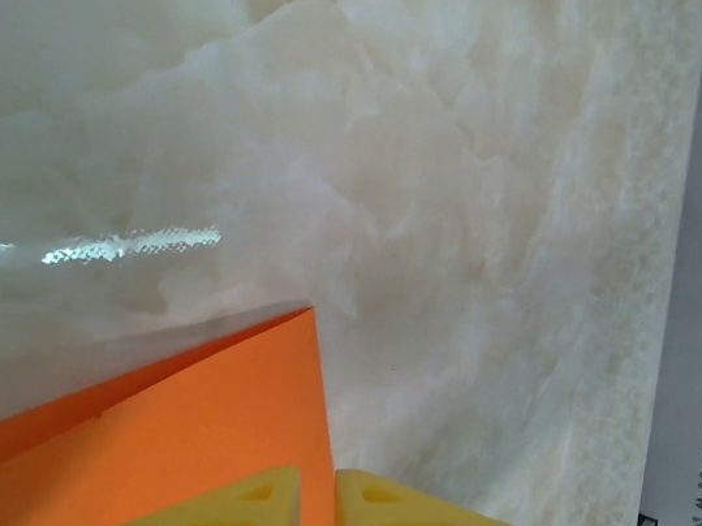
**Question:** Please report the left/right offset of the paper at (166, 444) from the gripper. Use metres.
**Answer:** Maybe 0.04 m to the left.

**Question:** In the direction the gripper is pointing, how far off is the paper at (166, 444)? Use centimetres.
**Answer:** Approximately 3 cm.

